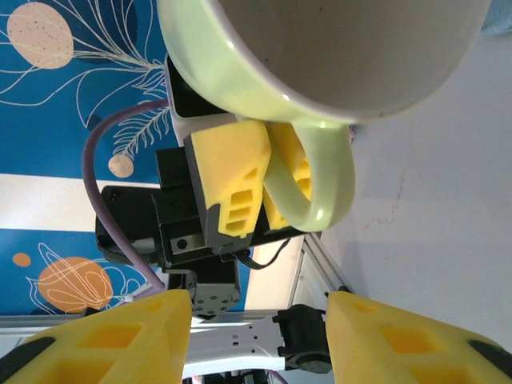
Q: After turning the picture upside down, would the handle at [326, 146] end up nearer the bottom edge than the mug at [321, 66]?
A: no
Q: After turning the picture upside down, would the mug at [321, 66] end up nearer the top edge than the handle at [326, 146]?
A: no
